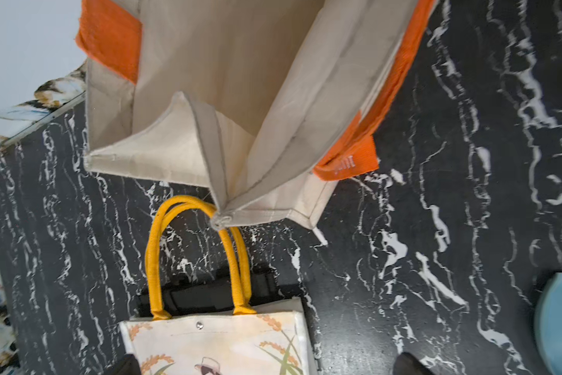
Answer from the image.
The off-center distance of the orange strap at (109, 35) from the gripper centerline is 0.103 m to the left.
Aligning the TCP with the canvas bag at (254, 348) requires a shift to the left.
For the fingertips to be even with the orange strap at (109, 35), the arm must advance 0.135 m.
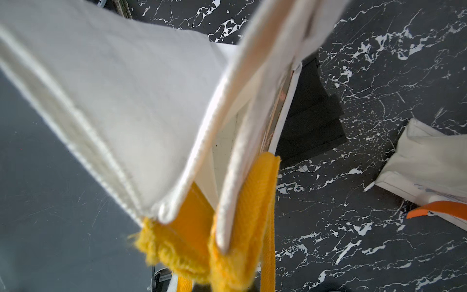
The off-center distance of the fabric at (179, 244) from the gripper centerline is 0.014 m to the left.
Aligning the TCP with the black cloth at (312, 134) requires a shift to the right.
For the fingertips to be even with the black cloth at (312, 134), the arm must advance 0.250 m.
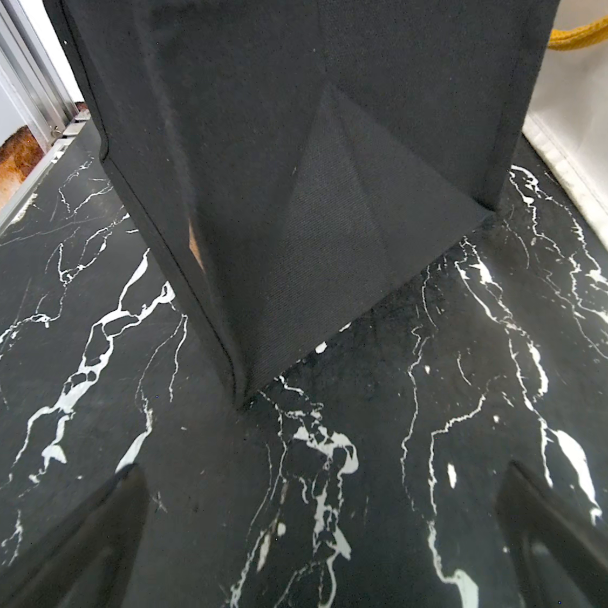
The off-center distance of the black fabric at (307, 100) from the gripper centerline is 0.006 m to the left.
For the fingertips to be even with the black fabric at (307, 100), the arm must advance 0.068 m.
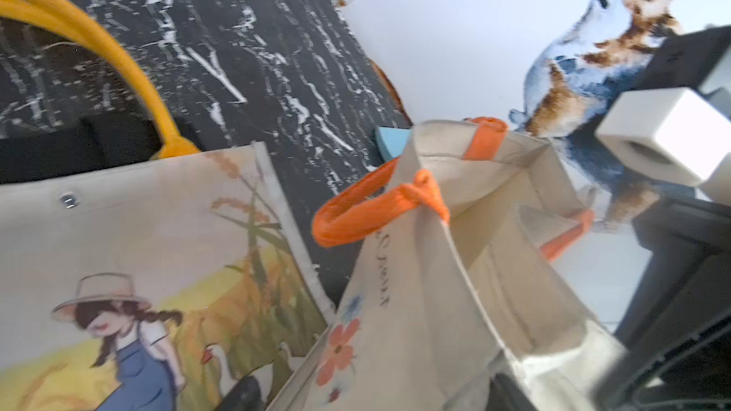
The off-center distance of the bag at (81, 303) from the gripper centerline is 0.184 m to the left.
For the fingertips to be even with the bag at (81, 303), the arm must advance 0.111 m.
